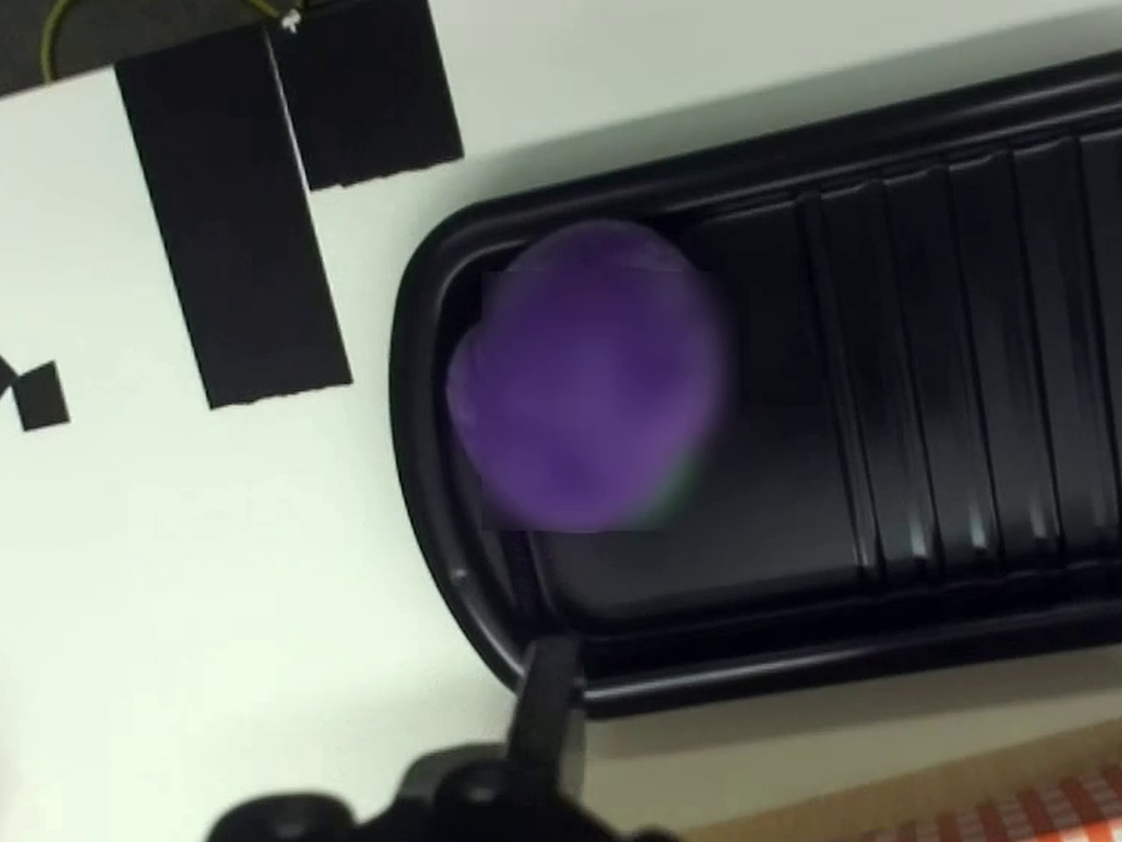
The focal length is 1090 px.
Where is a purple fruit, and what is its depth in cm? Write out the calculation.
Pixel: (593, 387)
Edges: (522, 252), (660, 505)
Size in the image = √((660 − 522)² + (505 − 252)²) = 288 px
Actual size ≈ 7.4 cm
Depth = focal length × actual size / size in the image = 1090 × 7.4 / 288 = 28.0 cm
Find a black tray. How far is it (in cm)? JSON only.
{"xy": [1011, 371], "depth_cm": 31.1}
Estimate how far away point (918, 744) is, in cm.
34.5
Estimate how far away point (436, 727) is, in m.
0.368
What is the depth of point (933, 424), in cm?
31.8
